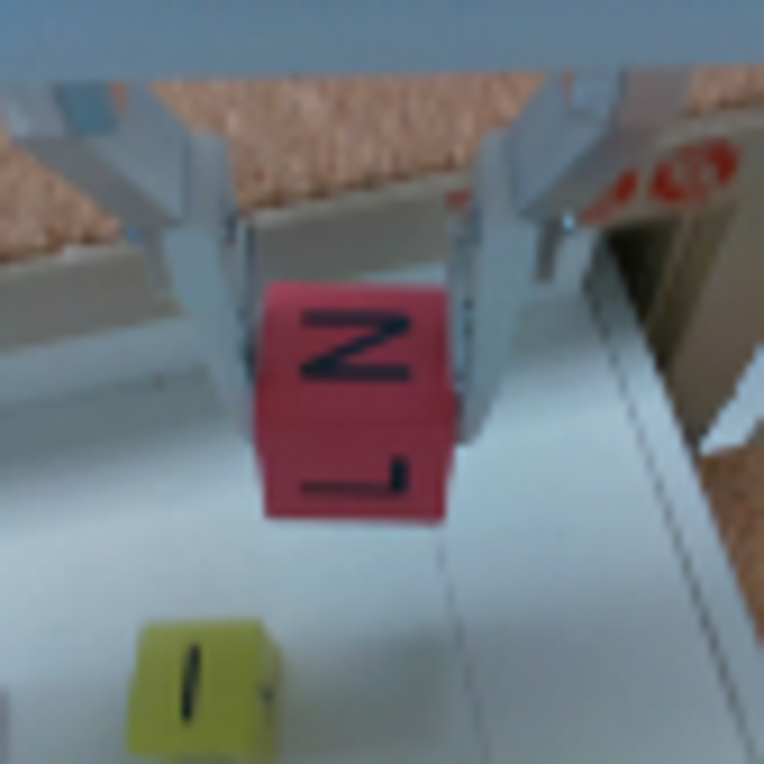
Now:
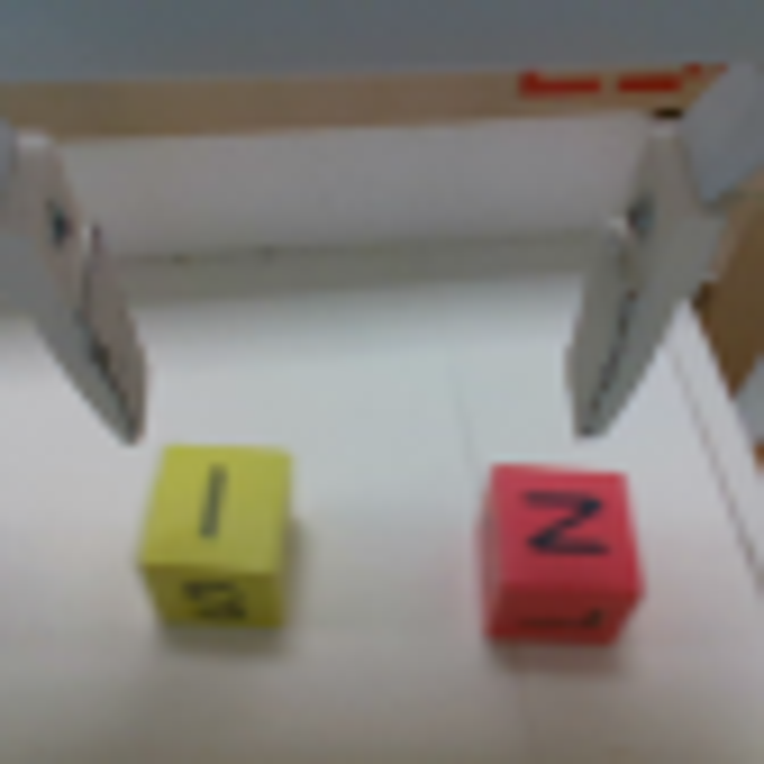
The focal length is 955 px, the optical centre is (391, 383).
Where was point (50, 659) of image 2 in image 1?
out of view
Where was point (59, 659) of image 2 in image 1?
out of view
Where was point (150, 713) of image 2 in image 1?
out of view
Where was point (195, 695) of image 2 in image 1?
out of view
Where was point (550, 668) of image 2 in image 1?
out of view
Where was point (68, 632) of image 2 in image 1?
out of view
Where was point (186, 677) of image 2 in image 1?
out of view
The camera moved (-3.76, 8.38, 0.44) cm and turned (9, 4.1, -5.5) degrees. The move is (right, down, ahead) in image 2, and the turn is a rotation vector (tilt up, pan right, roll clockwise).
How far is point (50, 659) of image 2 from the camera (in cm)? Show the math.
In image 1: out of view, so can't triangulate
Estimated depth ≈ 24.6 cm
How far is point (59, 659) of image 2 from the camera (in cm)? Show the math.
In image 1: out of view, so can't triangulate
Estimated depth ≈ 24.6 cm
